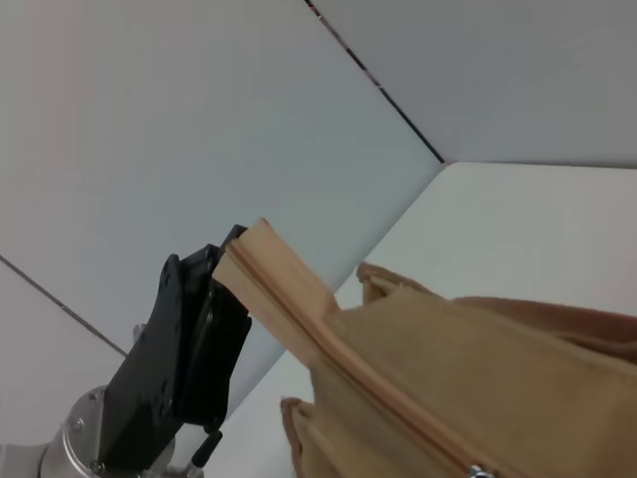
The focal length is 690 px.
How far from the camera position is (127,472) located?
377 mm

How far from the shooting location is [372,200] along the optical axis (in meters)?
0.81

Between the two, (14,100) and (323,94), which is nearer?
(14,100)

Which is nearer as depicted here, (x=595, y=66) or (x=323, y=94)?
(x=595, y=66)

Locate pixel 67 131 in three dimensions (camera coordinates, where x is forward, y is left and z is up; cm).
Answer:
(67.5, 24.3, 10.4)

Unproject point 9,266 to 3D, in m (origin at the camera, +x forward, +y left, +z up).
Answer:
(0.671, 0.295, -0.026)

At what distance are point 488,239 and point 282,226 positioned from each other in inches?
9.25

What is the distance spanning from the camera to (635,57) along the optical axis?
1.551 feet

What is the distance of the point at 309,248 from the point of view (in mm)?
786

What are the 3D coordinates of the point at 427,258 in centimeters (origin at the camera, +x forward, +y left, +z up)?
(69.9, -11.0, -2.0)

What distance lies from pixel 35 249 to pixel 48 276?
0.03 meters

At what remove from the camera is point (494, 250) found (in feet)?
2.05

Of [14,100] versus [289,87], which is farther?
[289,87]

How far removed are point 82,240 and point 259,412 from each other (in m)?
0.25

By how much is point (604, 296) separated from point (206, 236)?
40.9cm

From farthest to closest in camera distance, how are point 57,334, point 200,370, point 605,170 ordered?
point 57,334 → point 605,170 → point 200,370

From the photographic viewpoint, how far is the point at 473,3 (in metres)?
0.55

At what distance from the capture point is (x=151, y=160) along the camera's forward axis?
708 mm

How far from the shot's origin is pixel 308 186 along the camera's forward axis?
77.5cm

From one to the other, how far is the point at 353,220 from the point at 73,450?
47.7 cm

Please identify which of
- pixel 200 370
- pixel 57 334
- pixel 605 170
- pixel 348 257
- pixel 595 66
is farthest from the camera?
pixel 348 257

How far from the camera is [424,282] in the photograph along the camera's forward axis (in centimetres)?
67.1

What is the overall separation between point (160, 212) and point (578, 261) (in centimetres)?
41.0
